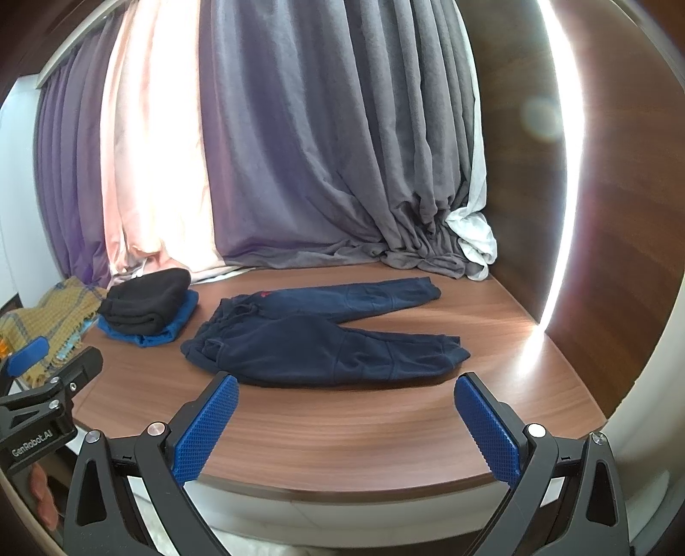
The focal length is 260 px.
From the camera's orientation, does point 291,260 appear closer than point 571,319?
No

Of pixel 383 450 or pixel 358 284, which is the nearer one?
pixel 383 450

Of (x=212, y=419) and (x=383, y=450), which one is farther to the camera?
(x=383, y=450)

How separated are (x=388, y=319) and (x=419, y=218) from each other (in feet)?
0.993

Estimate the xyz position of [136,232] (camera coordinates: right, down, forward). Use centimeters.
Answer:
(-56.8, -16.5, 53.6)

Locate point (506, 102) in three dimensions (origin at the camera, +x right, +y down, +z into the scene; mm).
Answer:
(337, -396, 362)

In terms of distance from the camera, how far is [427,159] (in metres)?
0.517

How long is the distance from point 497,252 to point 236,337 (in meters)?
0.582

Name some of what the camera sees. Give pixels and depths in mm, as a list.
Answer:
- navy pants [326, 338]: 399 mm

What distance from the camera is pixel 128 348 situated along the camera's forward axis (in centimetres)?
43.4

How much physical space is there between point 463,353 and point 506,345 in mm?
90

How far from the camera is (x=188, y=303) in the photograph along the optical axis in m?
0.535

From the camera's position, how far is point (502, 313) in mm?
448

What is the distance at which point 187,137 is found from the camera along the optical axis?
0.499 m

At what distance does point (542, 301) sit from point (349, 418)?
40.4 cm

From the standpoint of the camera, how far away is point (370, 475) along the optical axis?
23.3 centimetres

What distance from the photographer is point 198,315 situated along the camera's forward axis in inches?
20.92

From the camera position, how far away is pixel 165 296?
1.526 feet
